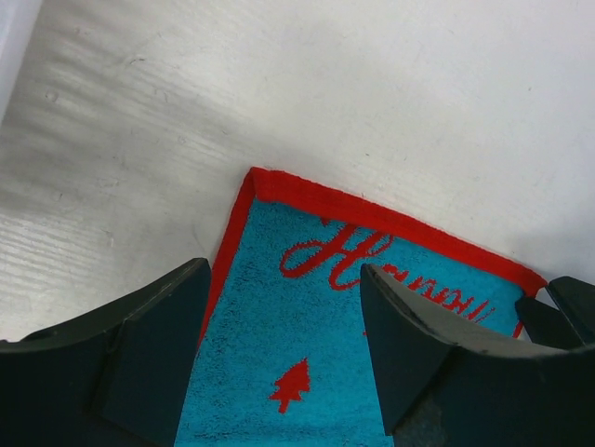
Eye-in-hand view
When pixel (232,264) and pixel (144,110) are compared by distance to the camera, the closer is pixel (144,110).
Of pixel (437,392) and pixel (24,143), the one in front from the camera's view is pixel (437,392).
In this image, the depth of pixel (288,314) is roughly 219 mm.
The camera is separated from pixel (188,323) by 125 mm.
